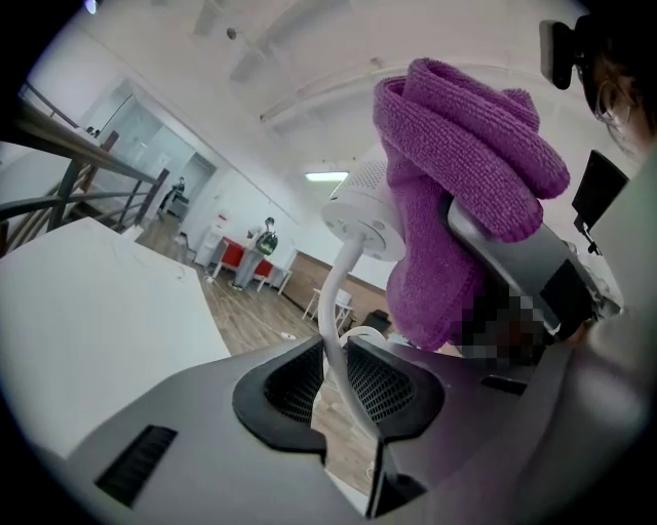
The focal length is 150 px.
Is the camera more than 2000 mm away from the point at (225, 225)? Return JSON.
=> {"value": true}
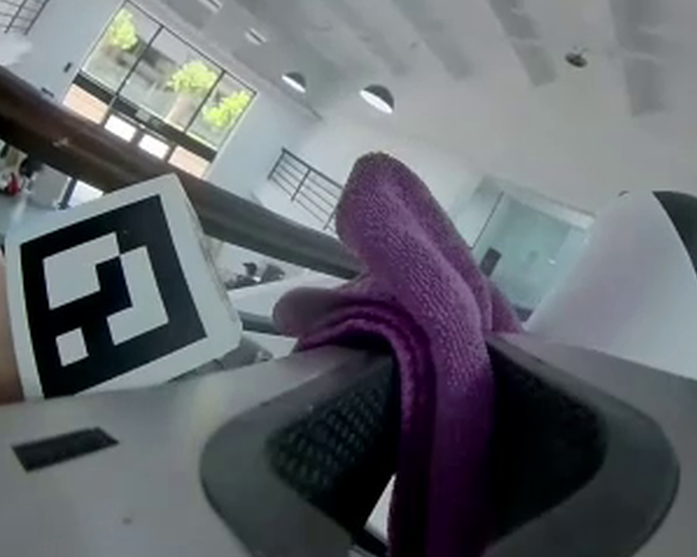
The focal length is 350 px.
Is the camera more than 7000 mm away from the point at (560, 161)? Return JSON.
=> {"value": false}
